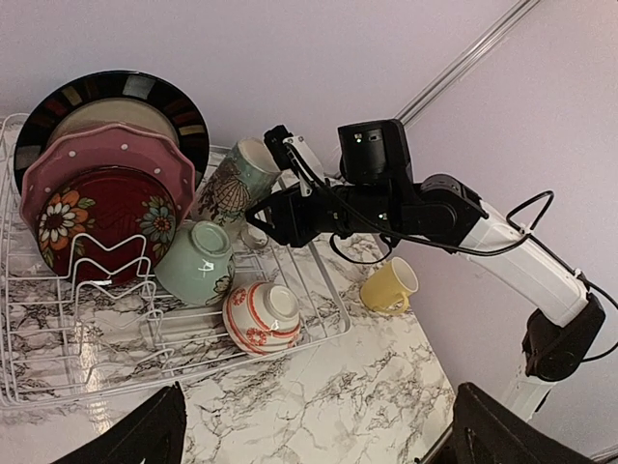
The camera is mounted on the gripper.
Imagine someone sliding the patterned mug over to the black-rimmed plate located at (116,92). Right or left, in the image?
=> left
Right or left? Which way must the pink dotted plate located at (92,155) be moved for it to appear horizontally centred in the photo?
=> right
Hey, the gripper's getting a bit close to the red-and-white bowl located at (263,317) — which way should it scoot sideways to line up?
=> left
